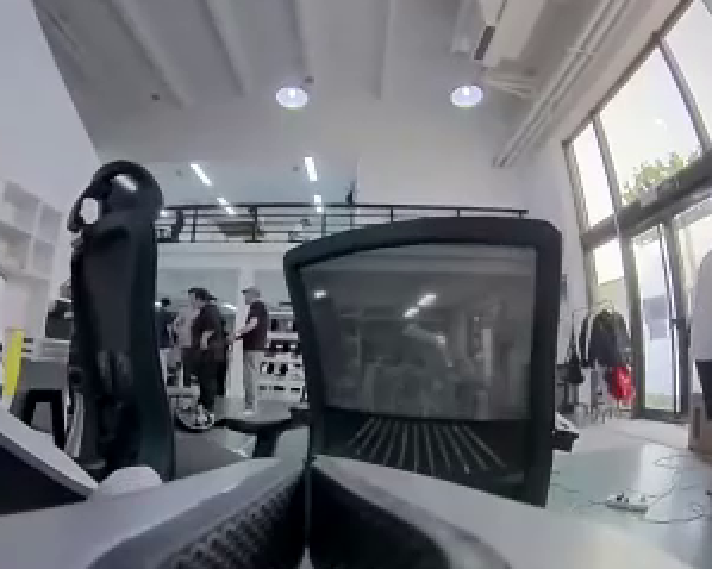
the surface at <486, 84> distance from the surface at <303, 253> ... 5.67 m.
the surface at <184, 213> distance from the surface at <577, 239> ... 6.43 m.
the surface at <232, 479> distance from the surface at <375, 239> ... 0.50 m.
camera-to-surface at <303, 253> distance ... 0.63 m.
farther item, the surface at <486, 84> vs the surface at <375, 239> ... The surface at <486, 84>.
